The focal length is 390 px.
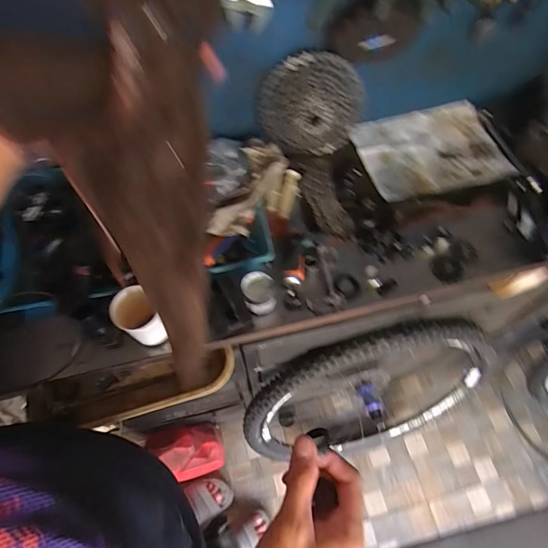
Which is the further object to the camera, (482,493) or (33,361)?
(482,493)

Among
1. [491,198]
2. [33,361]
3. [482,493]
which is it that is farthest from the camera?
[482,493]

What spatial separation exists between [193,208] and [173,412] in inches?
35.89

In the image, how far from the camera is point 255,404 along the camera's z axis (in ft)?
3.068

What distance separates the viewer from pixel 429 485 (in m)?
1.310

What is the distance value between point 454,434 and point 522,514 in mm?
292

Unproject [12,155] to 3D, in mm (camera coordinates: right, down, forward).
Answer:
(-174, -79, 258)

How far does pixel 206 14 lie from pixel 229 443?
1.364m

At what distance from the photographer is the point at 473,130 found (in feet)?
2.787

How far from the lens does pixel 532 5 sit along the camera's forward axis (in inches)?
27.49

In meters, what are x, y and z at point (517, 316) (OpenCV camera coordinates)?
(0.665, 0.115, 1.058)

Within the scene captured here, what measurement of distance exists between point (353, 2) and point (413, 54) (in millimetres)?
171

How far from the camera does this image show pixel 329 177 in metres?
0.786

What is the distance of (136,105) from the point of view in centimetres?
21.9

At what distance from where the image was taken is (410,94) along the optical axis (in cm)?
82.2

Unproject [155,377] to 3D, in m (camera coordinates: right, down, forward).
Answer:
(-0.216, 0.189, 0.706)

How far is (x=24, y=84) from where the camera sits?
0.579 meters

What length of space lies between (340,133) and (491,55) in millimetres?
342

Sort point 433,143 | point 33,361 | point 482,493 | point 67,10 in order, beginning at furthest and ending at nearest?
1. point 482,493
2. point 433,143
3. point 33,361
4. point 67,10

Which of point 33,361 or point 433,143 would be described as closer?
point 33,361

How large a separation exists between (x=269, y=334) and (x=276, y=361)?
0.278 m

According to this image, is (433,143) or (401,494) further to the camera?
(401,494)

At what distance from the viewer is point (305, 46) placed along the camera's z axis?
0.671 metres
